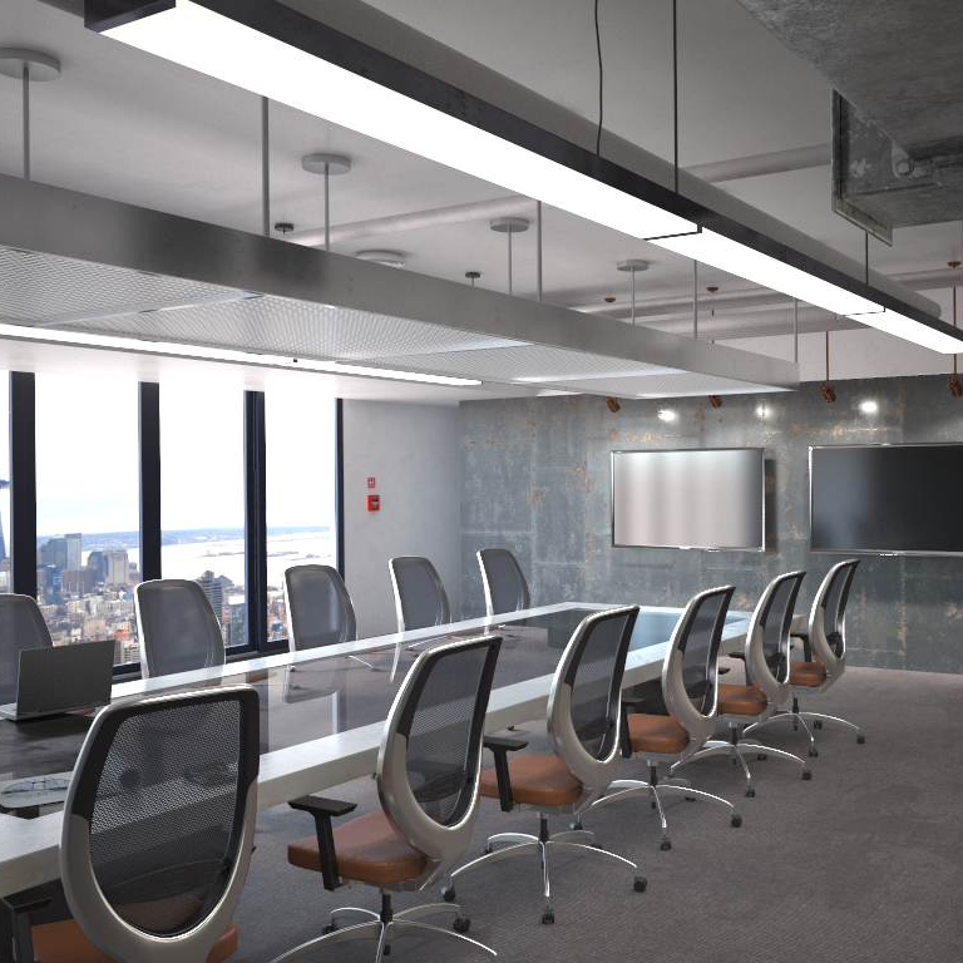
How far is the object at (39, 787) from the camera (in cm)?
329.0
